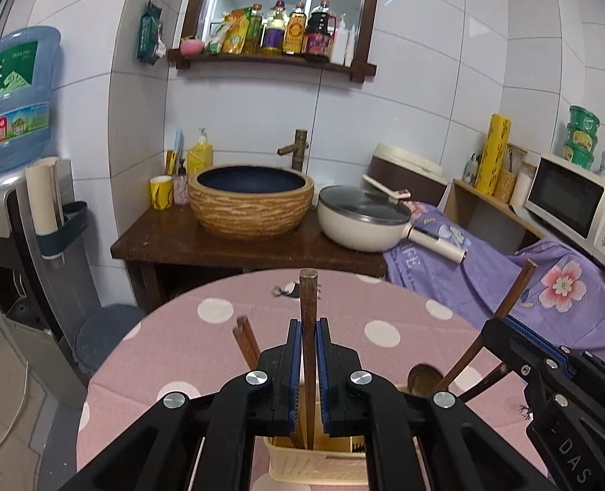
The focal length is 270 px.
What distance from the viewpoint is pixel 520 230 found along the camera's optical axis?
84.2cm

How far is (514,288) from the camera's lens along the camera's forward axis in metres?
0.108

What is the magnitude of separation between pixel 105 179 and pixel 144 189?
23.4 cm

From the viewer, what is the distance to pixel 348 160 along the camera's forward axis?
105.8 centimetres

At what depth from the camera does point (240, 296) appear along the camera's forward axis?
0.537m

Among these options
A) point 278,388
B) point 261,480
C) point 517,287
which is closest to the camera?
point 278,388

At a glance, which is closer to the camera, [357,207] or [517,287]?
[517,287]

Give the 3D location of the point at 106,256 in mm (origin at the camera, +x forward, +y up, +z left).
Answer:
(707, -27, 639)

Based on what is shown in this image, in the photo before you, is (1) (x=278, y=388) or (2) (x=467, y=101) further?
(2) (x=467, y=101)

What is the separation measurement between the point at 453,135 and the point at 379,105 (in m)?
0.391

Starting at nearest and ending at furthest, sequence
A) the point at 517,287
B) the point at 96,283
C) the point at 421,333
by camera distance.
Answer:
1. the point at 517,287
2. the point at 421,333
3. the point at 96,283

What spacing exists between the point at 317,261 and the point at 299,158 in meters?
0.444

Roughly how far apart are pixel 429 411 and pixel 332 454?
0.146m

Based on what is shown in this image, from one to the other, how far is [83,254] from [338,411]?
0.963 metres

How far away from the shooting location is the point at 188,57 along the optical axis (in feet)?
2.360

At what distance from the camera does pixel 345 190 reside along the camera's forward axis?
2.804ft

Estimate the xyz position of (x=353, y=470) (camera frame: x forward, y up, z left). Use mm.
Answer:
(188, -216, -48)

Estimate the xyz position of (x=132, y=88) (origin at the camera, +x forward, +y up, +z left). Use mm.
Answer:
(593, 487, 520)

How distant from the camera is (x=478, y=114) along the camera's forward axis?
3.170ft

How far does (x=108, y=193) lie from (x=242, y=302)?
0.522 m

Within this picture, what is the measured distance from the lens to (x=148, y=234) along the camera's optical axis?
715 millimetres

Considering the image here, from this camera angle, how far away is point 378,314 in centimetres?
53.4

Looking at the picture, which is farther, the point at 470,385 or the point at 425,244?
the point at 425,244
